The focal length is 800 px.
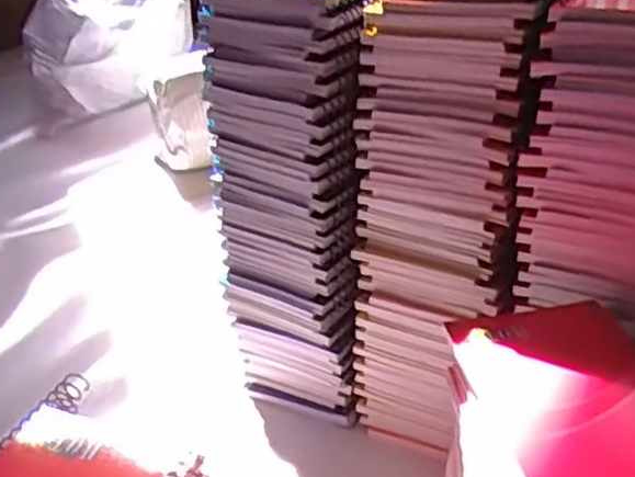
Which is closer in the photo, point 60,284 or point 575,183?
point 575,183

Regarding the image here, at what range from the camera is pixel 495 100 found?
394mm

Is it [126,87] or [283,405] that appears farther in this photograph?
[126,87]

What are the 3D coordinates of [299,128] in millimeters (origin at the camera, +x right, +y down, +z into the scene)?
(-9, -61, 445)

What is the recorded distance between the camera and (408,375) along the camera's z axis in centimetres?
50.0

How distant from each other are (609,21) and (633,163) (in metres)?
0.064

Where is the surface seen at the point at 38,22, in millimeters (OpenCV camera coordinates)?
(-333, -259, 978)

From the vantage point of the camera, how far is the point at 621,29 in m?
0.342

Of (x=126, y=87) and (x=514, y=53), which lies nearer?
(x=514, y=53)

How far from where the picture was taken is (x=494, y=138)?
15.50 inches

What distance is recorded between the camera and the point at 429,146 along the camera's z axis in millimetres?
425

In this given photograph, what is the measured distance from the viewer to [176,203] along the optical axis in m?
0.871

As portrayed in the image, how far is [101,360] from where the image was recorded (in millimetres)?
609

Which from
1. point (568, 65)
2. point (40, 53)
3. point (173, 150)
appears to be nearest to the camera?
point (568, 65)

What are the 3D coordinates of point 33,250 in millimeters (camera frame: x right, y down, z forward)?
(-261, 11, 751)

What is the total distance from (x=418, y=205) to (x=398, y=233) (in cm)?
2.4

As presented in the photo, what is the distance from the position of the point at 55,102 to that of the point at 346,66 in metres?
0.640

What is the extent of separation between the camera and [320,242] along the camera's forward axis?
47.6cm

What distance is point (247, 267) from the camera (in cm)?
52.4

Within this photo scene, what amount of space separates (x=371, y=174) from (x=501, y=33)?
0.357ft

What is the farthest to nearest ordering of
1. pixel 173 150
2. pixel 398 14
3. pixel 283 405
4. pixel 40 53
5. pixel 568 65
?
pixel 40 53 > pixel 173 150 > pixel 283 405 > pixel 398 14 > pixel 568 65

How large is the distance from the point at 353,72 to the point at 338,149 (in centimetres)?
4.4

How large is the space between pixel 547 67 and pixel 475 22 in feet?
0.150
